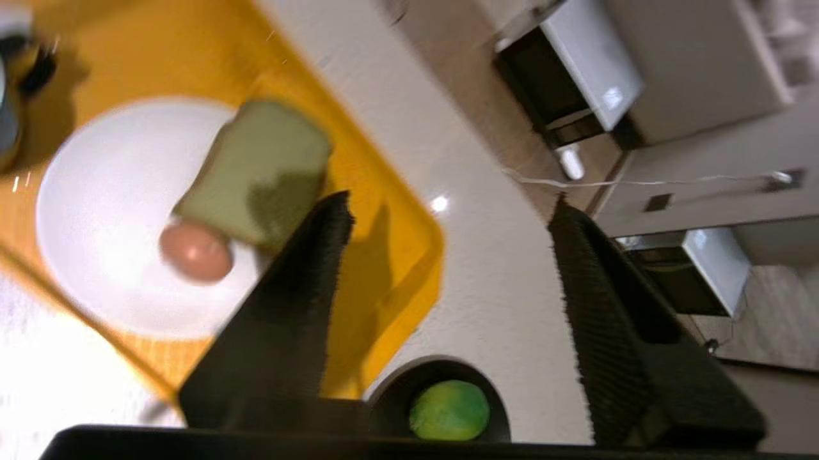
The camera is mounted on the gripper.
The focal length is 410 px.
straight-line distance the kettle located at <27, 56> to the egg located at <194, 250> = 6.2 in.
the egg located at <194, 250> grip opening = 1.6 in.
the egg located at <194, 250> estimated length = 2.3 in.
